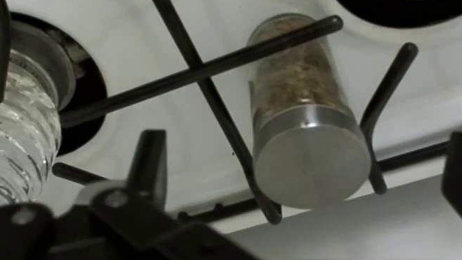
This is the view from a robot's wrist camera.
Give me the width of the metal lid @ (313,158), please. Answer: 42 millimetres.
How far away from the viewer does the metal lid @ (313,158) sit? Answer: 195 millimetres.
